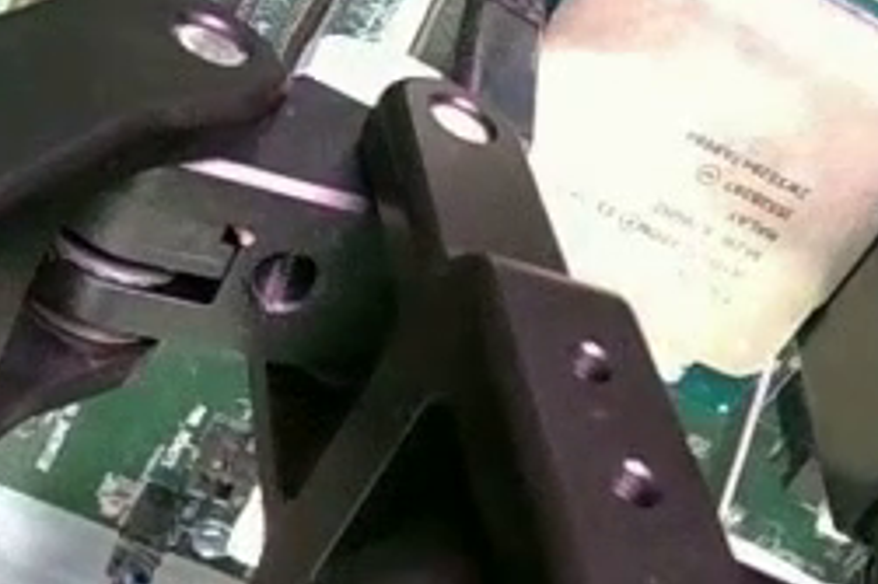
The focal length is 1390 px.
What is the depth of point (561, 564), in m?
0.071
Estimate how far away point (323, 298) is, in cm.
10.8
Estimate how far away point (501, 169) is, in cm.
10.9
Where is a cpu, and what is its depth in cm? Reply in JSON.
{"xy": [750, 131], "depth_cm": 14.5}
